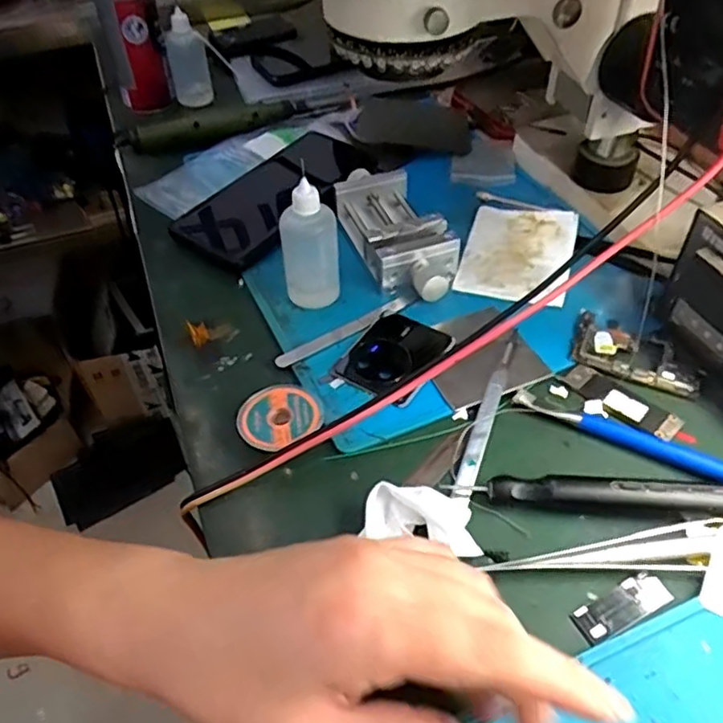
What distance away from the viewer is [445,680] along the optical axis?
193mm

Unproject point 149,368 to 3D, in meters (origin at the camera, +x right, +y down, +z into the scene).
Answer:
(-0.393, 0.013, 1.171)

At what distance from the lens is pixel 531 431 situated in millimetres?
341

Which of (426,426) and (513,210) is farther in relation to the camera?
(513,210)

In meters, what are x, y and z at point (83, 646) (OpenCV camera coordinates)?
(-0.099, 0.102, 0.225)

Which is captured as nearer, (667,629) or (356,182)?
(667,629)

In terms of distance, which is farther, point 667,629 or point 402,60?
point 402,60

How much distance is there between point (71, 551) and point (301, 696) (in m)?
0.119

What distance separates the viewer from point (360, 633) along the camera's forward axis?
0.195 meters

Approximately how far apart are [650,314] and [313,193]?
22.1 centimetres

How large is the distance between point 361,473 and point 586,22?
0.278 metres

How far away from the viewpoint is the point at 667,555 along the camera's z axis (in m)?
0.286

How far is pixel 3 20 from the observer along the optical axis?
0.690 m

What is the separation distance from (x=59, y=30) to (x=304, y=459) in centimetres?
63.6

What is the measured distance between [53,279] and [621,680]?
130.3cm

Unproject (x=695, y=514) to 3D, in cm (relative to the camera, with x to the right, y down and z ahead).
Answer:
(15.4, 7.1, 29.2)

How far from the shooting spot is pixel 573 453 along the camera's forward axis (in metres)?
0.336

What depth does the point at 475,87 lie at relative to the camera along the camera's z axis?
59.3 cm

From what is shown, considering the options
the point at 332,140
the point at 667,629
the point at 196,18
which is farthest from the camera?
the point at 196,18

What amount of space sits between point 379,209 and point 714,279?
9.21 inches

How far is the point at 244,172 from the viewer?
1.656ft

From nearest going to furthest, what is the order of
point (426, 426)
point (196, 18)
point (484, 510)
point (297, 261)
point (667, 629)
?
point (667, 629) → point (484, 510) → point (426, 426) → point (297, 261) → point (196, 18)

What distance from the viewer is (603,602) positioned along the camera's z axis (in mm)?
278
